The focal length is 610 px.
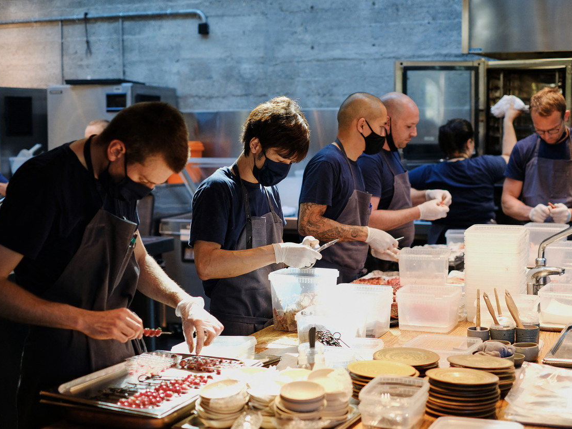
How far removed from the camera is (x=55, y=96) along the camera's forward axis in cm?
648

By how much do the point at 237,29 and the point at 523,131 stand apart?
3.20m

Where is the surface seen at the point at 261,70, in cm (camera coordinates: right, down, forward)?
(-26, -155, 659)

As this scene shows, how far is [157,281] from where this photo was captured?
85.0 inches

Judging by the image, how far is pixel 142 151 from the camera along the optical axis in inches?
67.8

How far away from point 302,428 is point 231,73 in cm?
575

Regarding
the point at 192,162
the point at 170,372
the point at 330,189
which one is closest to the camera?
the point at 170,372

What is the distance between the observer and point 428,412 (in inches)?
59.5

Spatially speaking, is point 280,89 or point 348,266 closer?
point 348,266

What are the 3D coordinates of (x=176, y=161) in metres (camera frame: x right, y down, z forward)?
(-0.31, -0.15, 1.77)

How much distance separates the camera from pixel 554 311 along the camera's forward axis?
2405mm

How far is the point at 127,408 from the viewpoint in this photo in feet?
4.82

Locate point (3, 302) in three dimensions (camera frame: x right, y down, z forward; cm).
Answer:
(-75, 23, 163)

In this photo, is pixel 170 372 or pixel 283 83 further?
pixel 283 83

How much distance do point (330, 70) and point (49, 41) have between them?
3454 millimetres

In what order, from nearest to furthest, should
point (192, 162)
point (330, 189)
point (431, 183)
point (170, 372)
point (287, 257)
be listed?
point (170, 372) < point (287, 257) < point (330, 189) < point (431, 183) < point (192, 162)

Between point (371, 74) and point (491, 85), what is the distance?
1431 mm

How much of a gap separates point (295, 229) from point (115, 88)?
95.7 inches

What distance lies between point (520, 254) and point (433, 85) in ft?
9.37

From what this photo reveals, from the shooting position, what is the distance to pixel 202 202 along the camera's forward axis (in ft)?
7.68

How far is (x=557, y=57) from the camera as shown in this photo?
16.7ft

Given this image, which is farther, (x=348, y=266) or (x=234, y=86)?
(x=234, y=86)

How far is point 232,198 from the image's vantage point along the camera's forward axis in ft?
7.87
